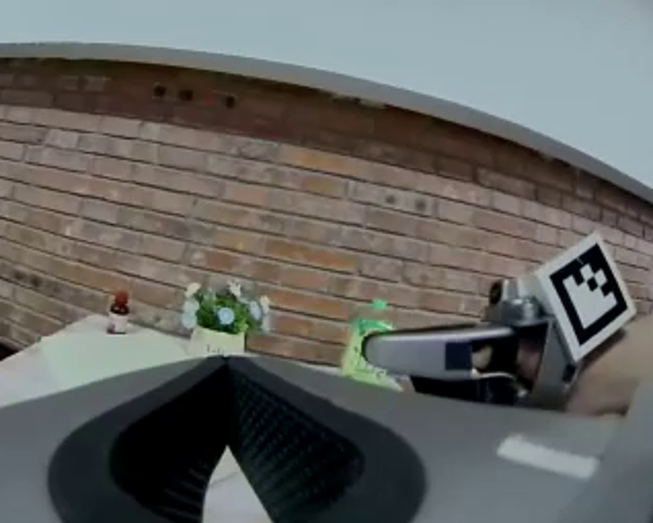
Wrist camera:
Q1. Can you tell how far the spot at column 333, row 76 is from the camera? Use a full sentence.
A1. Seen from the camera, the spot at column 333, row 76 lies at a depth of 63.0 centimeters.

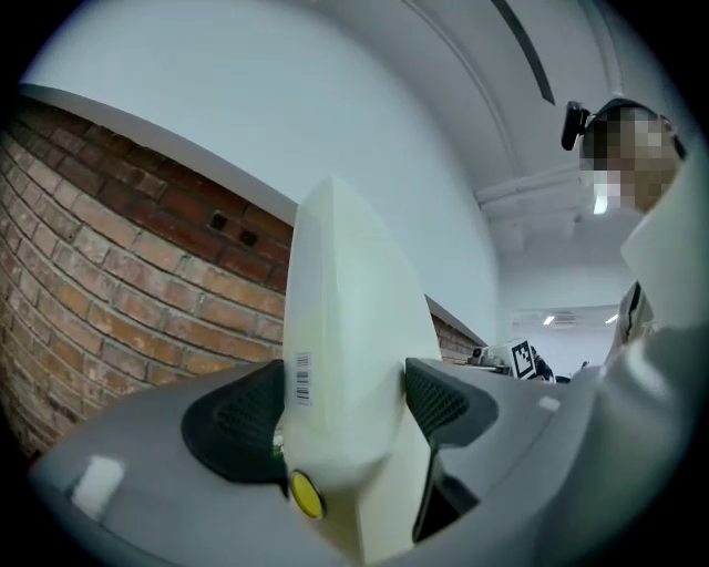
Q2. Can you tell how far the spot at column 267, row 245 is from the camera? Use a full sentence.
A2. Seen from the camera, the spot at column 267, row 245 lies at a depth of 36.6 centimeters.

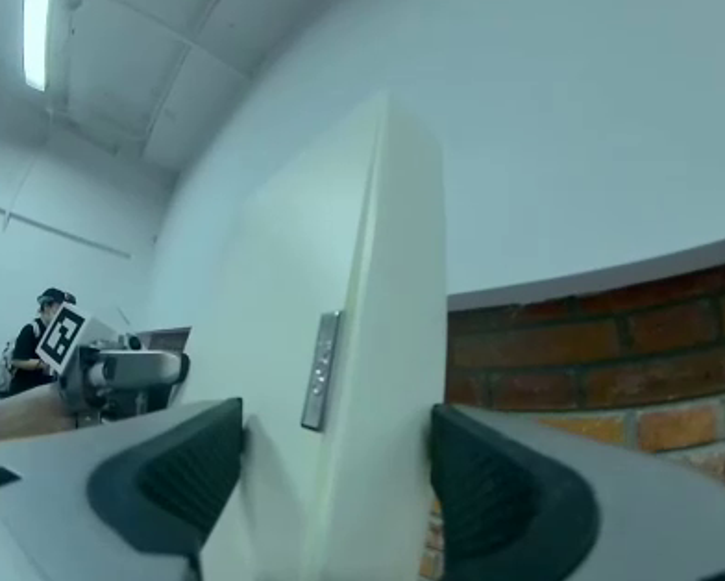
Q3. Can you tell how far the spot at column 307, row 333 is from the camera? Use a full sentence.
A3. Seen from the camera, the spot at column 307, row 333 lies at a depth of 10.1 centimeters.

